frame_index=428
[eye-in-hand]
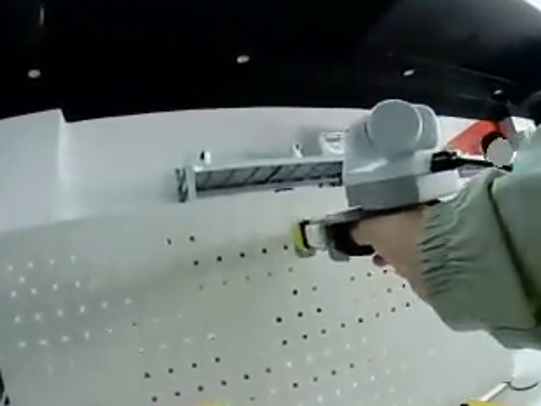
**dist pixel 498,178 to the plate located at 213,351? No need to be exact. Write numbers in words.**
thirty-one centimetres

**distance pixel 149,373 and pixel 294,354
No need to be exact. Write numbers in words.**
sixteen centimetres

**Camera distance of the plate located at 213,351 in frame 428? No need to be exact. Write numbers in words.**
thirty-six centimetres

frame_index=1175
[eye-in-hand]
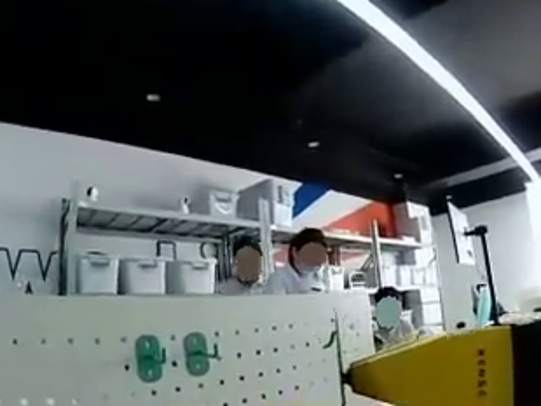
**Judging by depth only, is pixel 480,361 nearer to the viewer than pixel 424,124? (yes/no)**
yes

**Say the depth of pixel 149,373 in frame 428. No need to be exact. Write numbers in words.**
thirty-three centimetres

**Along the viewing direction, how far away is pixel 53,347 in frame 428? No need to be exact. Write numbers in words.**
thirty-one centimetres

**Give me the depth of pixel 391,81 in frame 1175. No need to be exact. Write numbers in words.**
three hundred one centimetres

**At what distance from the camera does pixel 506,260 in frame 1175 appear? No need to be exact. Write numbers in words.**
four hundred seventy-two centimetres

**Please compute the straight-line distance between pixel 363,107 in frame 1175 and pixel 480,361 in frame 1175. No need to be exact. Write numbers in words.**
three hundred fifty-three centimetres

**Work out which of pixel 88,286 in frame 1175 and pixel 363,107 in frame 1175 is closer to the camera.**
pixel 88,286 in frame 1175

